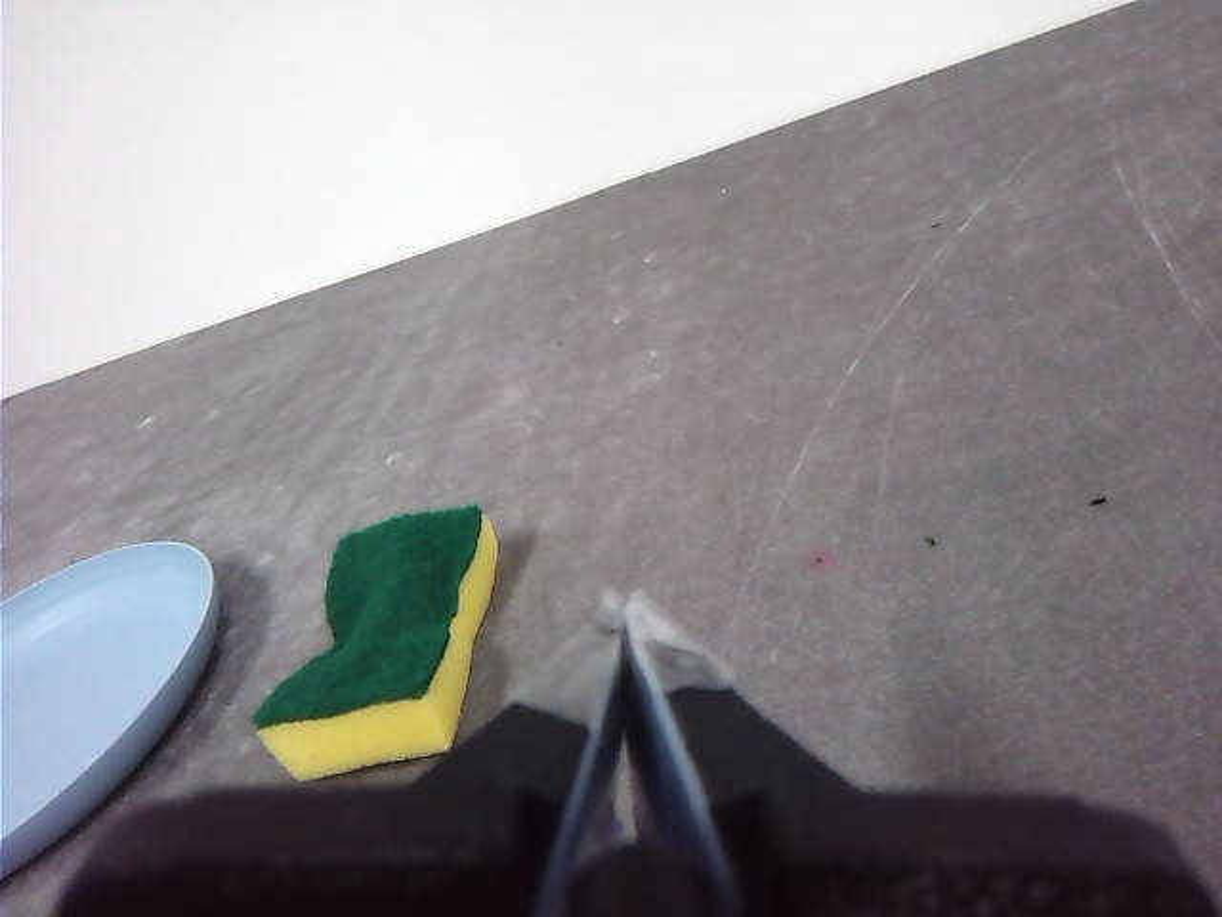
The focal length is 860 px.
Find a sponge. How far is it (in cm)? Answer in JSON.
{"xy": [388, 635], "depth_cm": 29.5}
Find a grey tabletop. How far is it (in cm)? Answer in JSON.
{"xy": [917, 381], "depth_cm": 36.0}
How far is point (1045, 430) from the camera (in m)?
0.310
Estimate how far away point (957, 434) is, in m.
0.324
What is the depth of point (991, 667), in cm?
24.2
